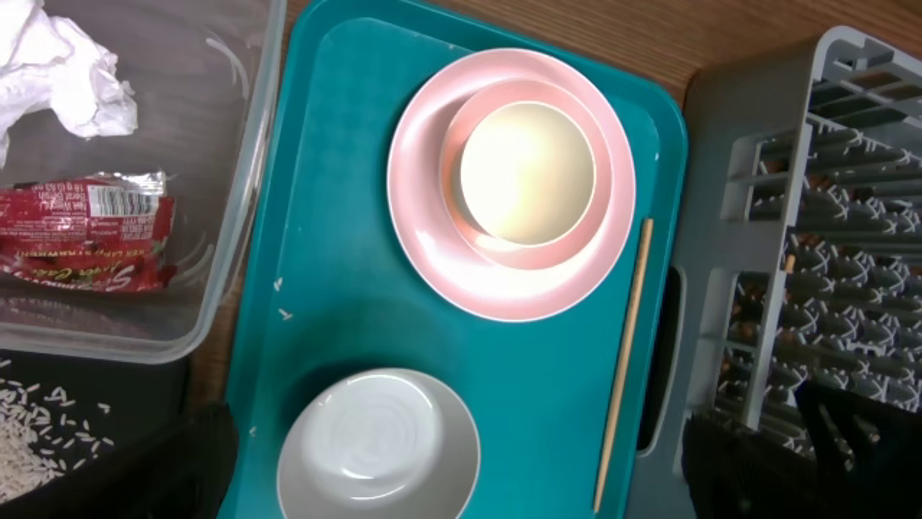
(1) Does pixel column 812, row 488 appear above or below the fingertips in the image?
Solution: Below
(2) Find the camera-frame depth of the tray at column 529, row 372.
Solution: 35.7 cm
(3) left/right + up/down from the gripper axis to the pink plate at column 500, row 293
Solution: 2.7 cm right and 9.5 cm down
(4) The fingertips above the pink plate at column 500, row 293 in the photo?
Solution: No
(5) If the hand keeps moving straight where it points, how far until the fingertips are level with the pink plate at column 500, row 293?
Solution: 21.9 cm
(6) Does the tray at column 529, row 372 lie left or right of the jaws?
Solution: Right
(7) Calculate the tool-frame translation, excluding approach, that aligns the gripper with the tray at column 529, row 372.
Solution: 5.1 cm right and 16.1 cm down
